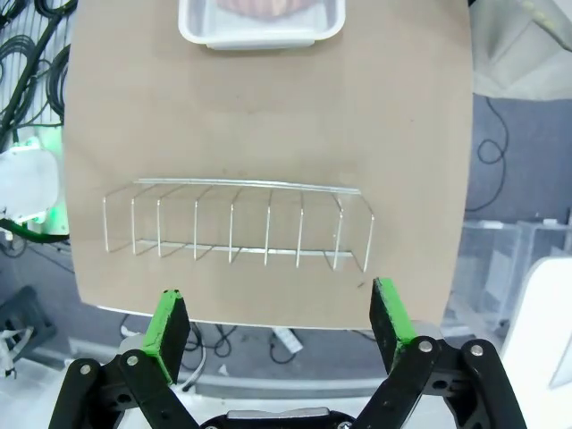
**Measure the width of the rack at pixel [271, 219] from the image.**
10.9 cm

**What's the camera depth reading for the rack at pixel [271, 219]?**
42.2 cm

